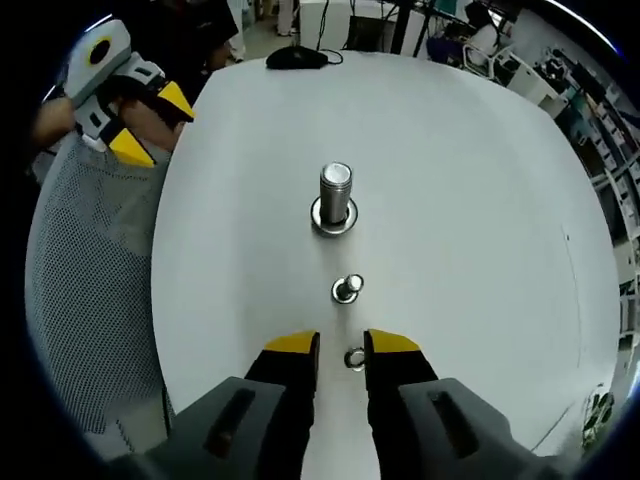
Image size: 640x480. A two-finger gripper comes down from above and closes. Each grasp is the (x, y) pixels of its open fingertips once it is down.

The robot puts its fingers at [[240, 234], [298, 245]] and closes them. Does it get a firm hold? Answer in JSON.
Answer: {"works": false, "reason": "misses"}

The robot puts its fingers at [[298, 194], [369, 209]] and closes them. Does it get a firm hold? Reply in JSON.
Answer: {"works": true}

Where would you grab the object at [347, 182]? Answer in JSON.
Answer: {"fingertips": [[304, 198], [363, 205]]}

